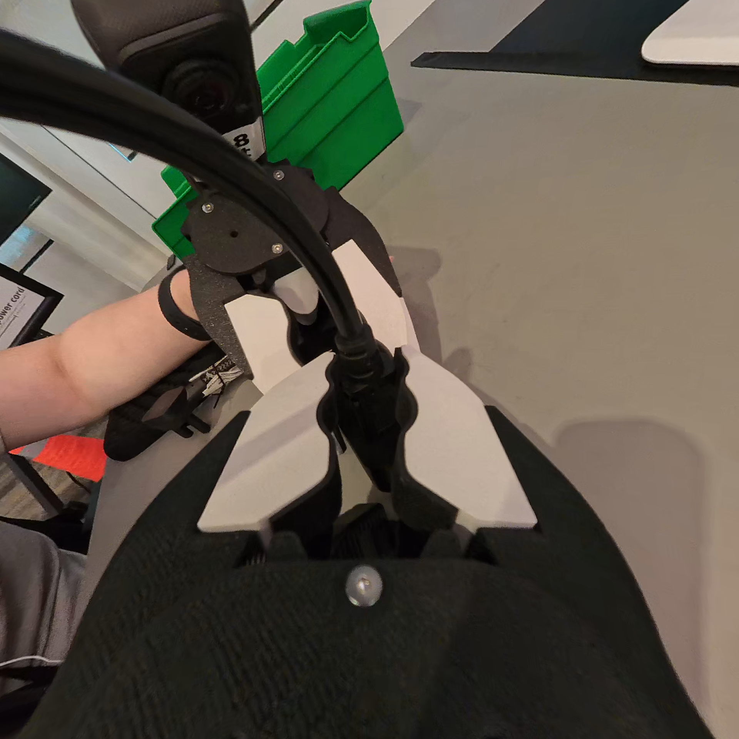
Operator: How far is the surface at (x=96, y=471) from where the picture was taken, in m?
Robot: 1.500 meters
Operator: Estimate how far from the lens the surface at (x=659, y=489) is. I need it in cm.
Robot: 11.6 centimeters
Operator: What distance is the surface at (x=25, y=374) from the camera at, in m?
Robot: 0.304 meters
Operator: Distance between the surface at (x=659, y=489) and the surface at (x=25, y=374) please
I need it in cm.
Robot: 48.6 centimeters
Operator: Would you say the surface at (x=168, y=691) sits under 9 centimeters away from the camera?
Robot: yes
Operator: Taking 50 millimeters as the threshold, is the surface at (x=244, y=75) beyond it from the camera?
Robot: yes
